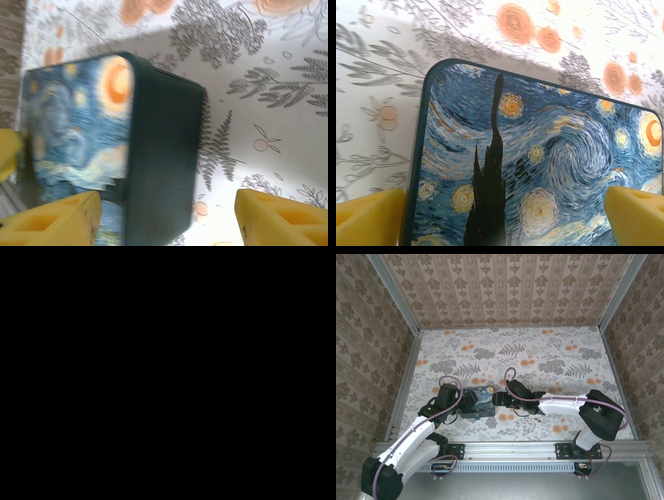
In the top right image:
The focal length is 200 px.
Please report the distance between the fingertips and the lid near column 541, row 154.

That's about 27 millimeters.

